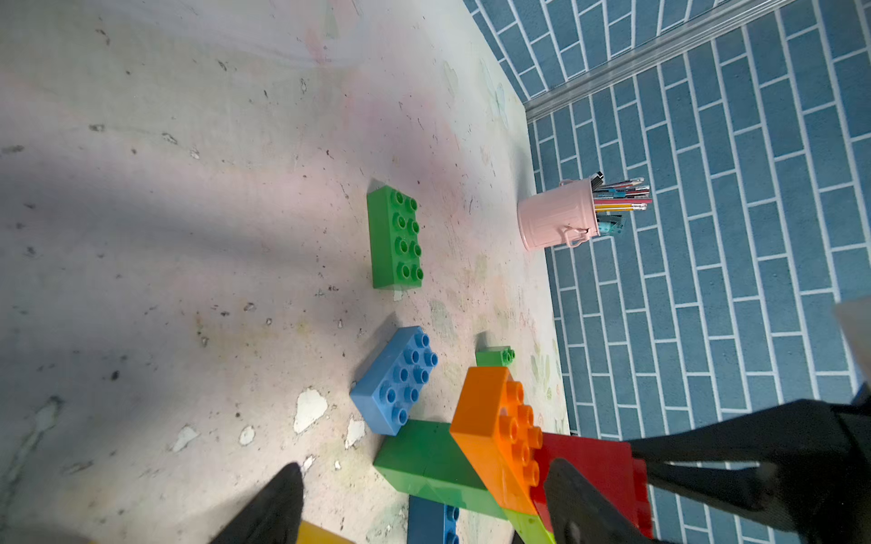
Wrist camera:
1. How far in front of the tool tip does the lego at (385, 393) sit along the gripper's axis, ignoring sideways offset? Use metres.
about 0.068 metres
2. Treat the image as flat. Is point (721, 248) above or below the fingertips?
above
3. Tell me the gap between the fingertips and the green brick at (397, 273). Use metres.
about 0.125 metres
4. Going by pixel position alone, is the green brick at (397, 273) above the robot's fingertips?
yes
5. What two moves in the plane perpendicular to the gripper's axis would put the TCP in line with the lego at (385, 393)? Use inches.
left by 0.9 inches and down by 1.5 inches
